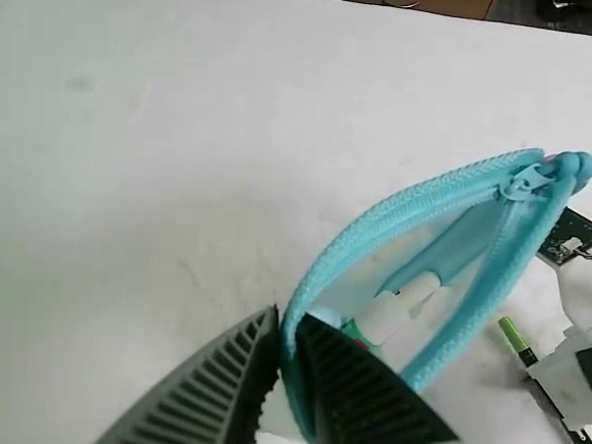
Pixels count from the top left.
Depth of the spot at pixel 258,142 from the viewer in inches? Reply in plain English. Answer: 15.4 inches.
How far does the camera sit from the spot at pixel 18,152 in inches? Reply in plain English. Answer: It's 15.3 inches away.
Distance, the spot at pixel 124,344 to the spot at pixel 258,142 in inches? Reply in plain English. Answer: approx 7.4 inches
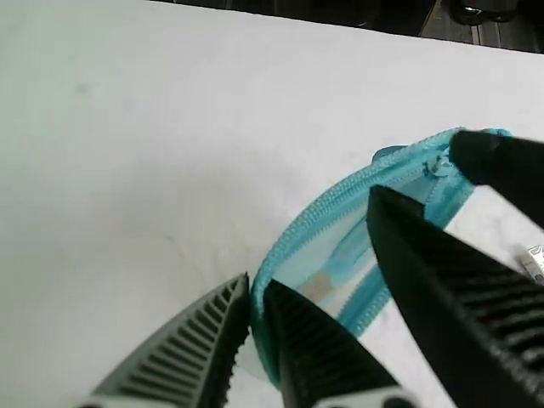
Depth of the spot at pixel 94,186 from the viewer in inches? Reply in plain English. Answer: 14.4 inches.
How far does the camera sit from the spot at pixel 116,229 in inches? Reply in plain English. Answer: It's 13.8 inches away.
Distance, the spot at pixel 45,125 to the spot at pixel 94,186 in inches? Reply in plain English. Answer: approx 3.7 inches
